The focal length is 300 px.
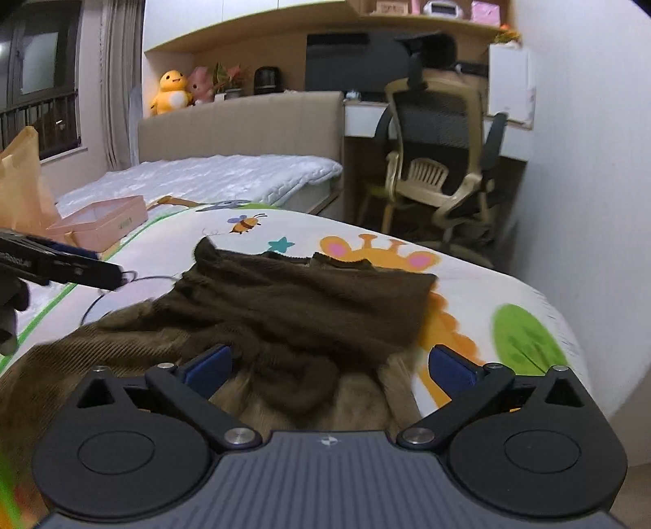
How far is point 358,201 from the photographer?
175.5 centimetres

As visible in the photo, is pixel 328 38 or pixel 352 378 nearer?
pixel 352 378

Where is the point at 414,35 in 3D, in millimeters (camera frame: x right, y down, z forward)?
(301, -868, 807)

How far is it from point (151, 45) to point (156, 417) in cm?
240.1

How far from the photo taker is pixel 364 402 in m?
0.205

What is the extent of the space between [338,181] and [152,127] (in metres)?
1.332

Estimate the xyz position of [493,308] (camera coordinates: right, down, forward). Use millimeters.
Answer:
(192, 37, 322)

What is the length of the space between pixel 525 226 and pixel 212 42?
7.387ft

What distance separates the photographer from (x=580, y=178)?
0.660 metres

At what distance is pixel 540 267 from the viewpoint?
96.6 centimetres

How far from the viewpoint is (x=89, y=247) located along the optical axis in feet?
1.550

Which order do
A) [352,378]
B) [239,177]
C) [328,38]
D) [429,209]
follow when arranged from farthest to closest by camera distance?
[328,38] > [429,209] > [239,177] > [352,378]

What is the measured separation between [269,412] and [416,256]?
0.992 feet

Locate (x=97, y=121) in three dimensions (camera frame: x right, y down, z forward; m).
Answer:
(-2.055, -1.374, 1.817)

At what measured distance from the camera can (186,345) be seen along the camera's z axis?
0.245 metres

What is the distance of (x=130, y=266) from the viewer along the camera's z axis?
0.407 meters

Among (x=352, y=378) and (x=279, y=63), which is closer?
(x=352, y=378)

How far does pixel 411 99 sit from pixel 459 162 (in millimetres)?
325

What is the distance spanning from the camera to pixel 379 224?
1830mm

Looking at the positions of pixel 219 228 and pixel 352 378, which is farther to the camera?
pixel 219 228

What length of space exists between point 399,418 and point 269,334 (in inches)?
4.96

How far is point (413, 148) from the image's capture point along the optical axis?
4.029 feet

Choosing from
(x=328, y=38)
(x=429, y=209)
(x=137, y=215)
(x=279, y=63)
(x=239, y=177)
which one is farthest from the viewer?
(x=279, y=63)
